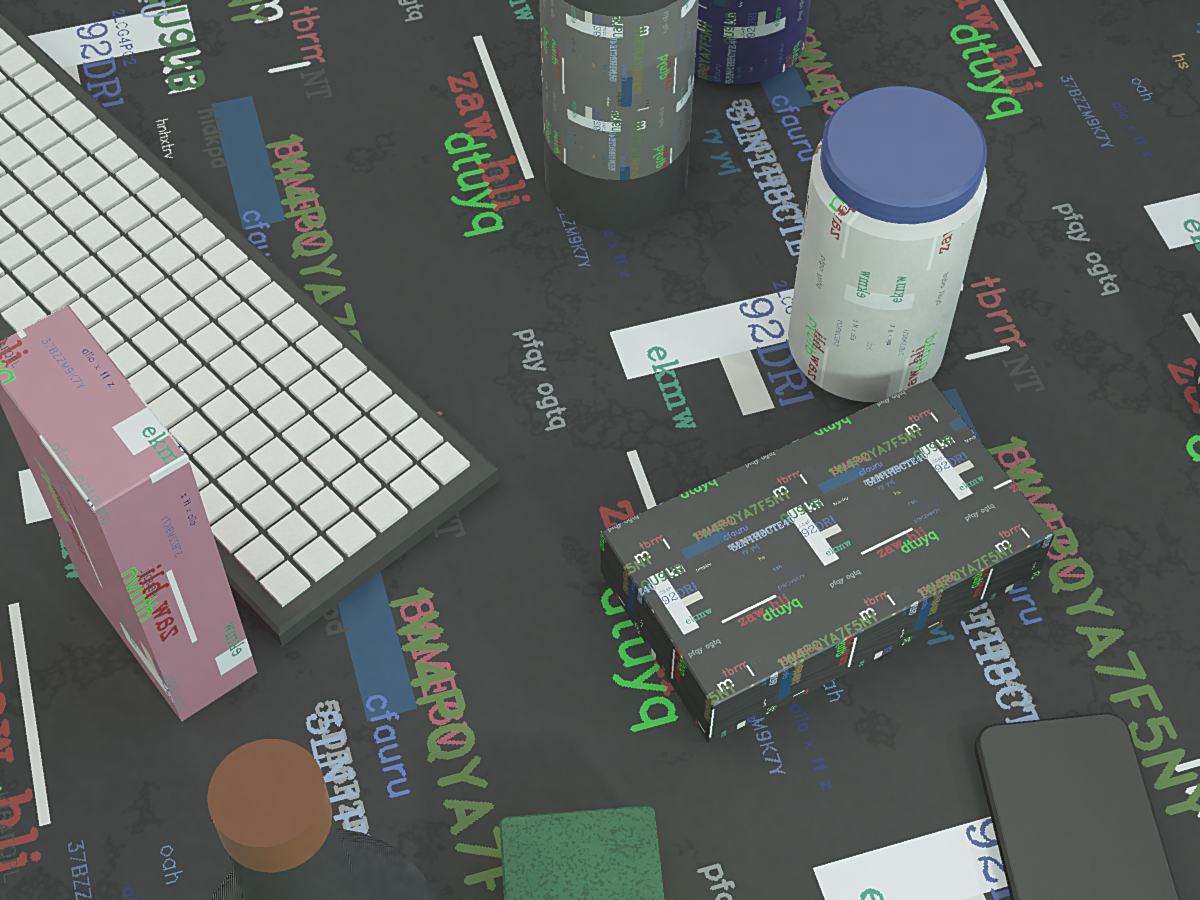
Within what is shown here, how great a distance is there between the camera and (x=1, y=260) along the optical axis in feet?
3.112

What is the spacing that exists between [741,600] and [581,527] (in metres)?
0.100

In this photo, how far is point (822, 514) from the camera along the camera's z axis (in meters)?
0.841

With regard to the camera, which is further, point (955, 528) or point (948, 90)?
point (948, 90)

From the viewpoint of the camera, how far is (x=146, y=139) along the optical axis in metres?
1.018

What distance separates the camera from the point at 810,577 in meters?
0.823

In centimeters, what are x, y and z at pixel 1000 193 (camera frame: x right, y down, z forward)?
(21.3, -13.6, 99.8)

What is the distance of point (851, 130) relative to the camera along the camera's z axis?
823mm

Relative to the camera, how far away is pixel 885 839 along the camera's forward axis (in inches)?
31.31

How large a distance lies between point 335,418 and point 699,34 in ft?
0.981

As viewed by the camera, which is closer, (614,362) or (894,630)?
(894,630)

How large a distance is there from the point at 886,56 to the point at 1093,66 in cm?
11.5

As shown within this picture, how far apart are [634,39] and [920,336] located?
7.54 inches

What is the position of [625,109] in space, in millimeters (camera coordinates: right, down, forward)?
(12, -164, 908)

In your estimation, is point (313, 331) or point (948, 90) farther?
point (948, 90)

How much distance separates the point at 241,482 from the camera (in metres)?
0.874

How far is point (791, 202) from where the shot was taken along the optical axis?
3.262 ft

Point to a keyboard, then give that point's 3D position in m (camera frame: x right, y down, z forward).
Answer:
[219, 354], at (-0.186, -0.047, 0.920)
